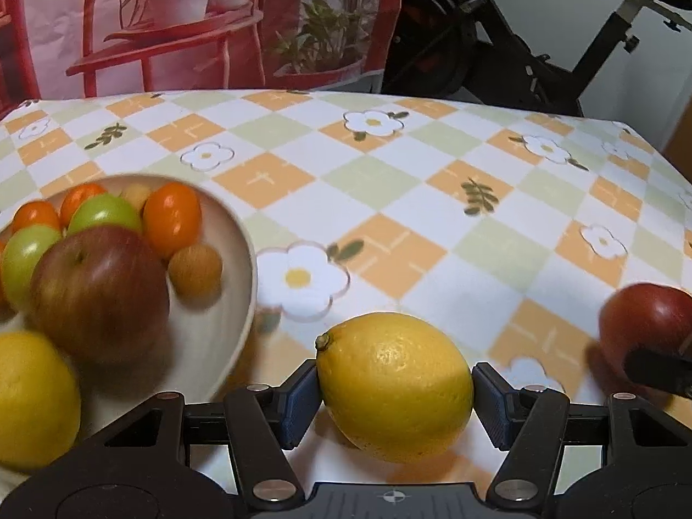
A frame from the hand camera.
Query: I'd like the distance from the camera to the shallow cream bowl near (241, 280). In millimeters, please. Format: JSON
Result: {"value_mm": 193}
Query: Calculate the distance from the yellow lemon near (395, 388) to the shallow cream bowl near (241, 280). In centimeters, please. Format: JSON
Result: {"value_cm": 11}
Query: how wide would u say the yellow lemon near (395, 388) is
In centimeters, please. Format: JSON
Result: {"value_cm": 5}
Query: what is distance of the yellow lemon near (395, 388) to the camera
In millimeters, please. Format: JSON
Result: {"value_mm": 124}
